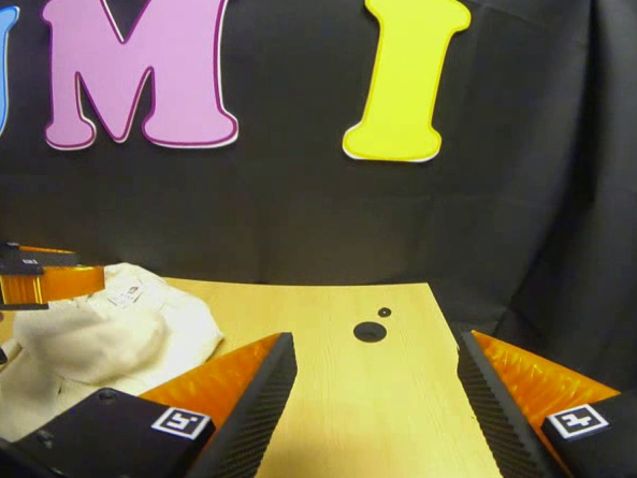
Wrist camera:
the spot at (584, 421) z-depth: 5.6cm
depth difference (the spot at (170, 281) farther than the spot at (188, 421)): 61.5cm
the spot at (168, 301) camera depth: 61.3cm
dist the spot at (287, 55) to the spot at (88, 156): 40.9cm
